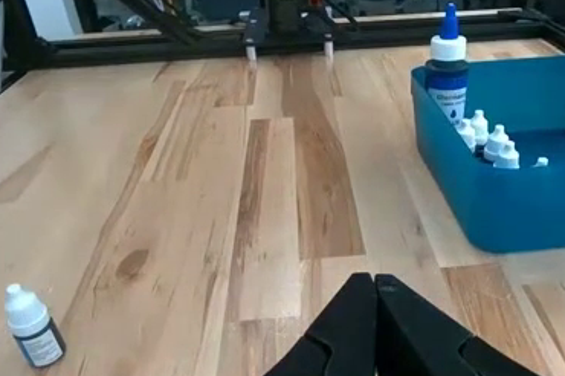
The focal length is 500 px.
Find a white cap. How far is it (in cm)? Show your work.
Pixel: (28, 315)
Edge pixels: (26, 289), (26, 335)
Apparent size = 335 - 289 = 46 px
Actual size: about 2.3 cm
Depth = focal length * actual size / apparent size = 500 * 2.3 / 46 = 25.0 cm
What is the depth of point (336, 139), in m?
0.466
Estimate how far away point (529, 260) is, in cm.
31.3
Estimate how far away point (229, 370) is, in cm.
25.4
